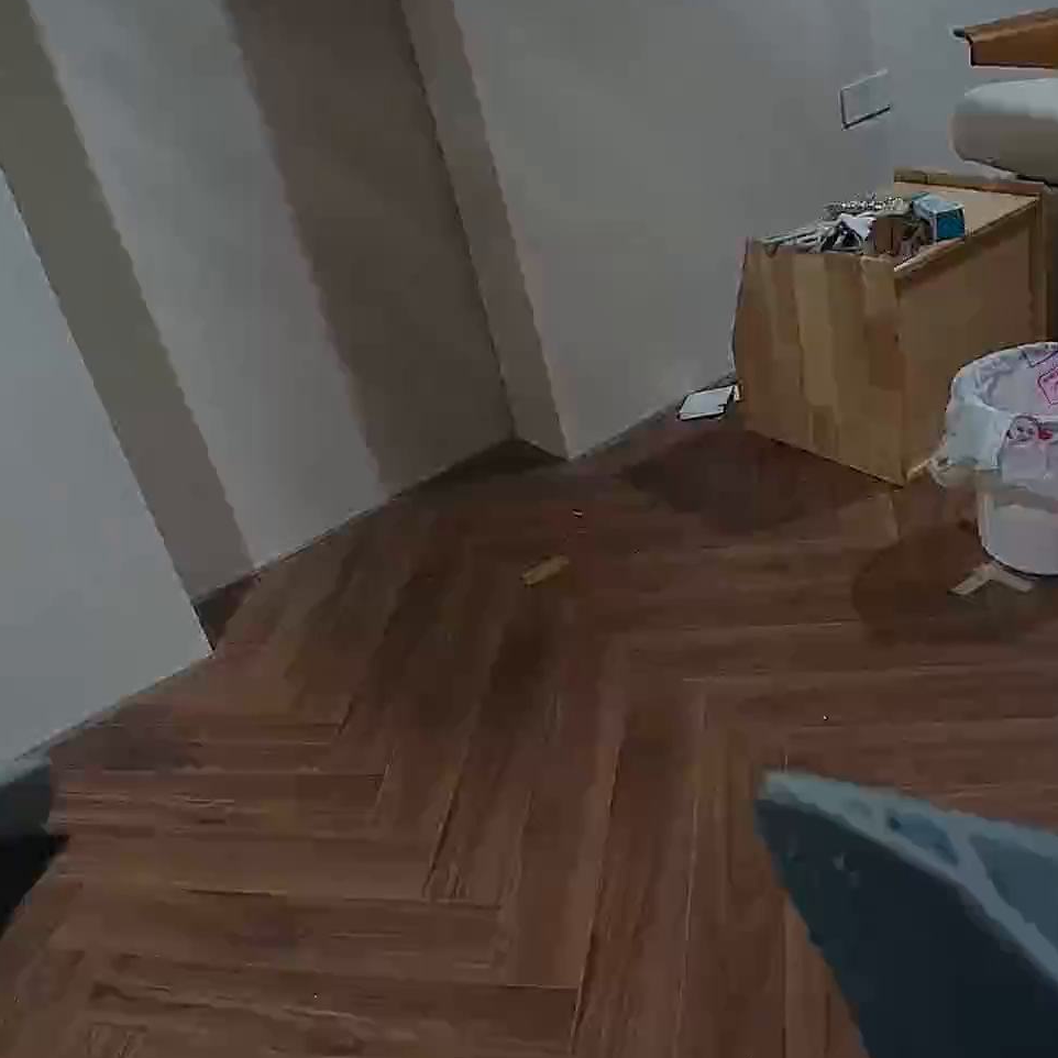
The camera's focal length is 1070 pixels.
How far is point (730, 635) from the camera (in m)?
1.537
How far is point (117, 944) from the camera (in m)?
1.345
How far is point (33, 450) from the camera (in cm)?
163.8
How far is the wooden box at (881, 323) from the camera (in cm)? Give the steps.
Actual size ~ 51.1 cm
Endpoints: (737, 309), (1038, 339)
Size in pixels = sqrt((1038 - 737)**2 + (339 - 309)**2) = 302 px
Distance = focal length * actual size / size in pixels = 1070 * 51.1 / 302 = 181.0 cm
